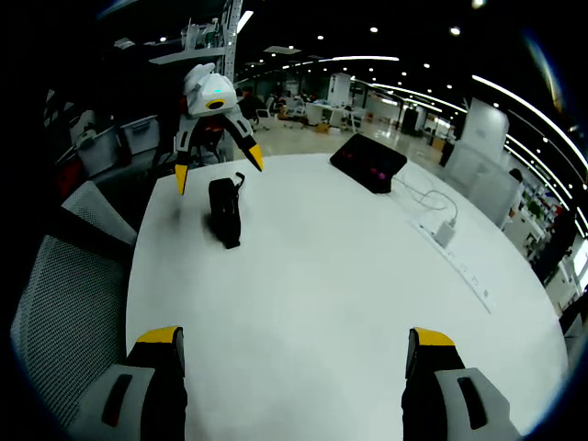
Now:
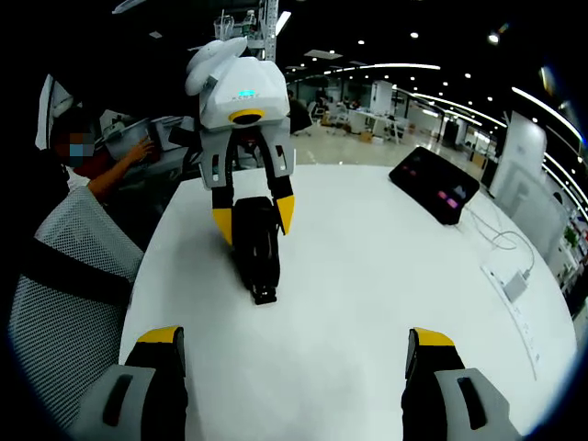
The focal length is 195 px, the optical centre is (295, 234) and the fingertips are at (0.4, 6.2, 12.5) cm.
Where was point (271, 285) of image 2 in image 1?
[237, 234]
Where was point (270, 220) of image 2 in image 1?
[233, 192]
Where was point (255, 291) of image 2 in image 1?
[225, 244]
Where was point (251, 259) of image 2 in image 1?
[221, 217]
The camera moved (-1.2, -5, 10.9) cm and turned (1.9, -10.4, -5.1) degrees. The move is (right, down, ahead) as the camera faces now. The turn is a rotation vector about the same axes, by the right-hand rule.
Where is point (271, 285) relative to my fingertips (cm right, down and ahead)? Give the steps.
Same point in image 1: (237, 234)
Lens distortion: small
With the camera's turn undone = (237, 234) rotated by (-1.9, 10.4, 5.1) degrees = (274, 237)
Disparity in y = 237 - 285 = -48 px
Pixels from centre = 237 - 234 = 3 px
Depth = (focal length × move down - pixels from centre × move ahead) / disparity = (195 × (-5) - 3 × 10.9) / (-48) = (-975 - 32.7) / (-48) = -1007.7 / (-48) = 21.0 cm
Right of the camera ≈ -2.7 cm
Down from the camera ≈ 5.6 cm
From the fingertips = (right, down, depth) - fingertips = (-2.7, 5.6, 21.0) - (0.4, 6.2, 12.5) = (-3.1, -0.6, 8.5) cm
Would closing now pinch that exact spot? no
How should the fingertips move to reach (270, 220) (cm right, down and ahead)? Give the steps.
Same point in image 1: (233, 192)
Lens distortion: too large to triangulate
Depth by eye ≈ 18.6 cm
Right of the camera = (x - centre x) × depth / focal length = (270 - 295) × 18.6 / 195 = -2.4 cm
Down from the camera = (y - centre y) × depth / focal length = (220 - 234) × 18.6 / 195 = -1.3 cm
From the fingertips = (right, down, depth) - fingertips = (-2.4, -1.3, 18.6) - (0.4, 6.2, 12.5) = (-2.8, -7.5, 6.1) cm
Would closing now pinch that exact spot? no
